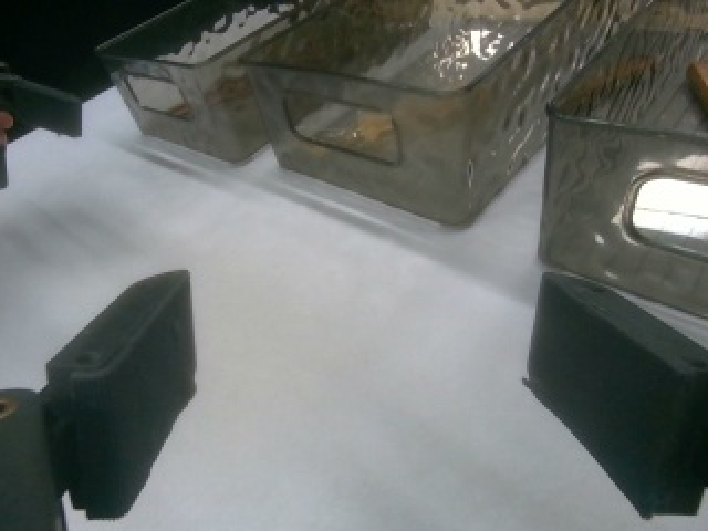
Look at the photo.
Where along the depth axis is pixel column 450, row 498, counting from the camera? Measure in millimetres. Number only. 164
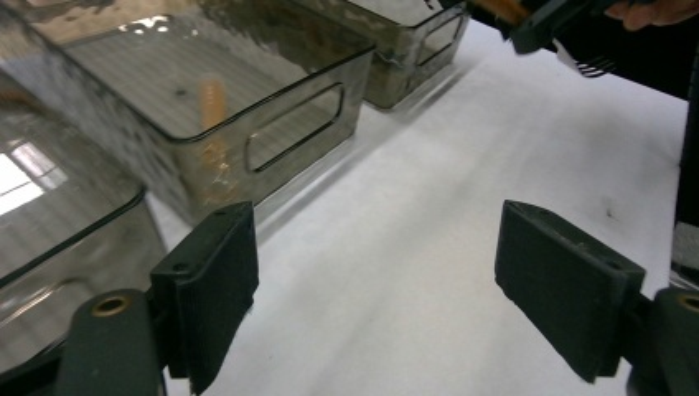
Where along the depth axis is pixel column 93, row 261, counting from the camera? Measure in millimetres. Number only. 128
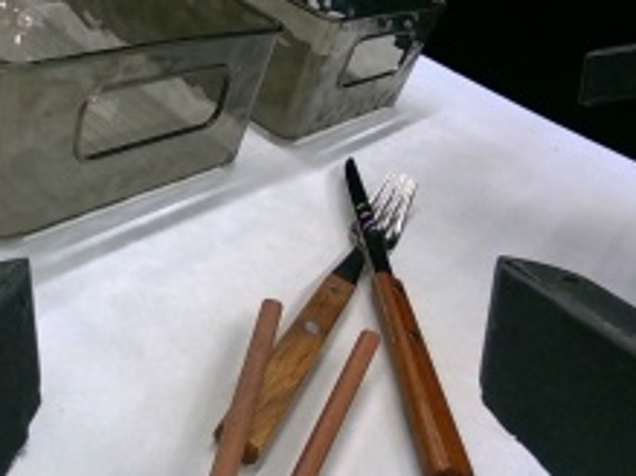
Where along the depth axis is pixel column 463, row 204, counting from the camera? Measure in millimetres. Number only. 394
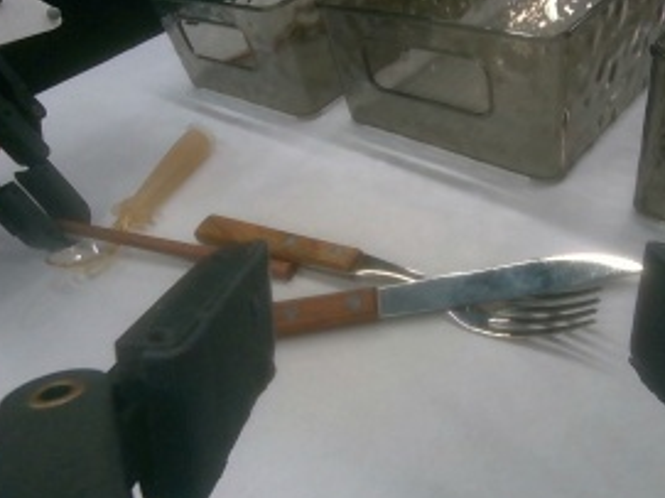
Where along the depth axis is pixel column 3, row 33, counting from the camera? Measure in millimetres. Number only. 260
